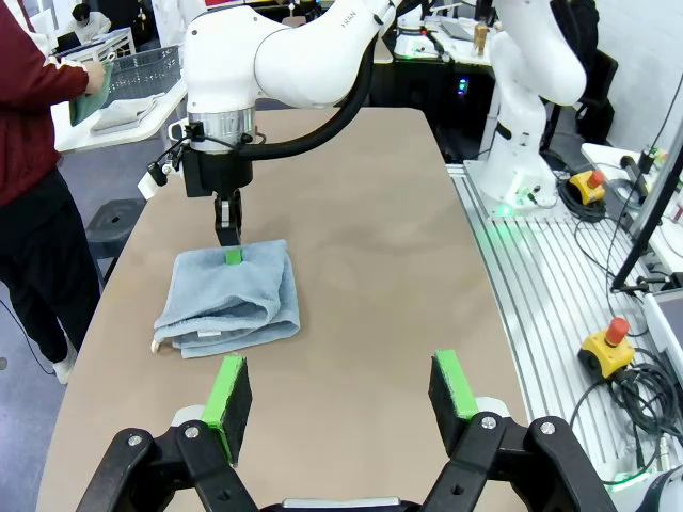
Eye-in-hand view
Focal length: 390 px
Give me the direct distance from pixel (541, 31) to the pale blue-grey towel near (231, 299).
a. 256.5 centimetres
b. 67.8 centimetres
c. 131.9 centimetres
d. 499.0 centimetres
b
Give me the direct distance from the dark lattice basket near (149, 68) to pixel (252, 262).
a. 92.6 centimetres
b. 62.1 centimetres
a
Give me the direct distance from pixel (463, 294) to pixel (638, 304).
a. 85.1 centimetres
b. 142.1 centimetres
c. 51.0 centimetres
c
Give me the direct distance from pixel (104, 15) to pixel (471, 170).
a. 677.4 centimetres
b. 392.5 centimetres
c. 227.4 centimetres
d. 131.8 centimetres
b
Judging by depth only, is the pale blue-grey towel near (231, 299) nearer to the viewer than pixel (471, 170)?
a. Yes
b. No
a
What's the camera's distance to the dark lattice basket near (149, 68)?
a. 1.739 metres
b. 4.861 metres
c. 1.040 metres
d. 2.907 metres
c
